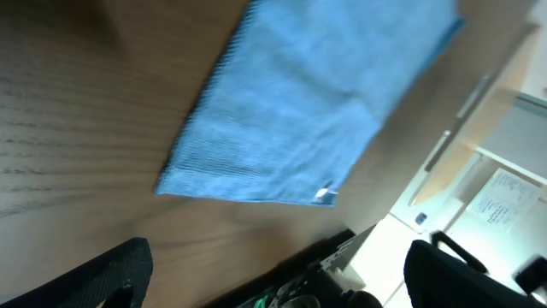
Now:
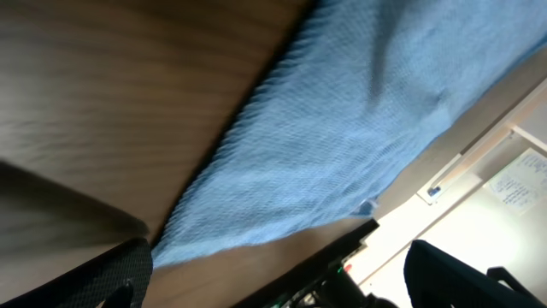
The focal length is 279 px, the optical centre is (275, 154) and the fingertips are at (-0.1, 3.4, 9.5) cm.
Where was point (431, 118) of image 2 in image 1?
[353, 113]
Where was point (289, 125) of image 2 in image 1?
[237, 96]
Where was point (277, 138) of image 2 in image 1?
[230, 101]
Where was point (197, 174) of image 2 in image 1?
[188, 116]
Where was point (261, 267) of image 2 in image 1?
[239, 249]
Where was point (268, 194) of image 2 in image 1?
[232, 149]
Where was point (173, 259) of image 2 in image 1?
[174, 185]
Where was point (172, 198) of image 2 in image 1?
[173, 131]
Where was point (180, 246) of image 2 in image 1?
[178, 173]
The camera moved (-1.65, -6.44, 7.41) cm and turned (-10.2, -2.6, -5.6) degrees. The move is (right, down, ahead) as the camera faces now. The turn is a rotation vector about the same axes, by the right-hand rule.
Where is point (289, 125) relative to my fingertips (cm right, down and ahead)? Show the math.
In image 1: (237, 96)
Lens distortion: small
Without the rotation = (237, 96) rotated by (10.2, 2.6, 5.6) degrees = (257, 39)
Disparity in y = 39 − 125 = -86 px
Pixels from centre = 39 − 154 = -115 px
Depth = (focal length × move down − pixels from centre × move ahead) ÷ disparity = (279 × (-6.44) − (-115) × 7.41) ÷ (-86) = (-1796.76 − (-852.15)) ÷ (-86) = -944.61 ÷ (-86) = 11.0 cm
Right of the camera = (x − centre x) × depth ÷ focal length = (289 − 275) × 11.0 ÷ 279 = 0.6 cm
Down from the camera = (y − centre y) × depth ÷ focal length = (125 − 154) × 11.0 ÷ 279 = -1.1 cm
Offset = (right, down, depth) − fingertips = (0.6, -1.1, 11.0) − (-0.1, 3.4, 9.5) = (0.7, -4.5, 1.5) cm
Would closing now pinch that exact spot? no
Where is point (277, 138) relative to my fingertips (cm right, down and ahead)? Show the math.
In image 1: (230, 101)
Lens distortion: small
Without the rotation = (230, 101) rotated by (10.2, 2.6, 5.6) degrees = (249, 44)
Disparity in y = 44 − 138 = -94 px
Pixels from centre = 44 − 154 = -110 px
Depth = (focal length × move down − pixels from centre × move ahead) ÷ disparity = (279 × (-6.44) − (-110) × 7.41) ÷ (-94) = (-1796.76 − (-815.1)) ÷ (-94) = -981.66 ÷ (-94) = 10.4 cm
Right of the camera = (x − centre x) × depth ÷ focal length = (277 − 275) × 10.4 ÷ 279 = 0.1 cm
Down from the camera = (y − centre y) × depth ÷ focal length = (138 − 154) × 10.4 ÷ 279 = -0.6 cm
Offset = (right, down, depth) − fingertips = (0.1, -0.6, 10.4) − (-0.1, 3.4, 9.5) = (0.2, -4.0, 0.9) cm
Would closing now pinch that exact spot? no
